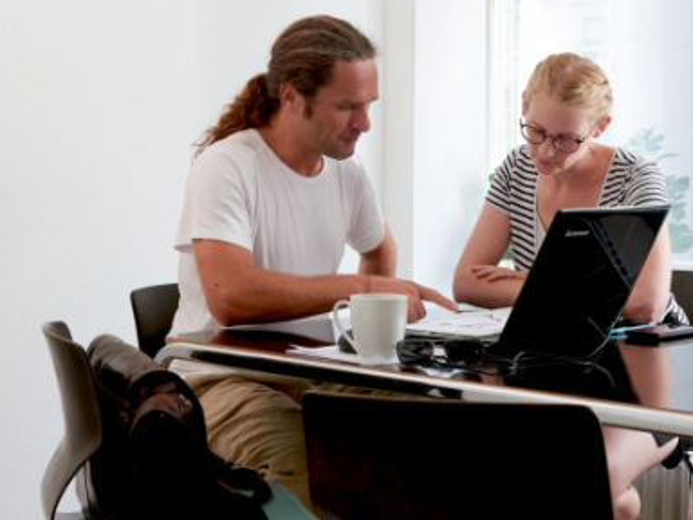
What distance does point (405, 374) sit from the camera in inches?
73.8

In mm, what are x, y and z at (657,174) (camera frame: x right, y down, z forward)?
(711, -196, 2779)

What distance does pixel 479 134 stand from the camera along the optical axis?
15.2 ft

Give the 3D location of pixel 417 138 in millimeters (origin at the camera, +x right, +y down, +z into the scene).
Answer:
(255, -436, 4391)

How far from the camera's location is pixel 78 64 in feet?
11.9

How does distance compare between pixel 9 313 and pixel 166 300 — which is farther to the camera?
pixel 9 313

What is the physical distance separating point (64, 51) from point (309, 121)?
1.17 meters

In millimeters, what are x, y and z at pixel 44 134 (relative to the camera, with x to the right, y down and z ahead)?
(-859, -358, 3552)

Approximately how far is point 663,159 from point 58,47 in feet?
6.78

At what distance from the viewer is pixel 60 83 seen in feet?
11.7

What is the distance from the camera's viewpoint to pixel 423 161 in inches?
174

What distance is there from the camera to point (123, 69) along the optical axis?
373 cm

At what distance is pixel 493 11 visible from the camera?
15.6 feet

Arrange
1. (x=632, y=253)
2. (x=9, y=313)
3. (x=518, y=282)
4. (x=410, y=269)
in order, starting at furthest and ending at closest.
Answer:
(x=410, y=269), (x=9, y=313), (x=518, y=282), (x=632, y=253)

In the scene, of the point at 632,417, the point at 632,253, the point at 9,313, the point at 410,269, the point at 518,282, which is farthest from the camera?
the point at 410,269

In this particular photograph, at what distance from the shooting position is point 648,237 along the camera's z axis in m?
2.05

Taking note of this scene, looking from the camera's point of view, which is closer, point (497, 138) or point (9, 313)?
point (9, 313)

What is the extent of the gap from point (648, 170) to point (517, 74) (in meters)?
1.98

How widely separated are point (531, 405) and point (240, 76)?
9.16 feet

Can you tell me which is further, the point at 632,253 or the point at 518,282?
the point at 518,282

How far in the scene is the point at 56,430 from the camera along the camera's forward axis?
3.64 metres

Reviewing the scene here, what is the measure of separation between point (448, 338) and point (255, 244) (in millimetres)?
667

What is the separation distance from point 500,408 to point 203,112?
268cm
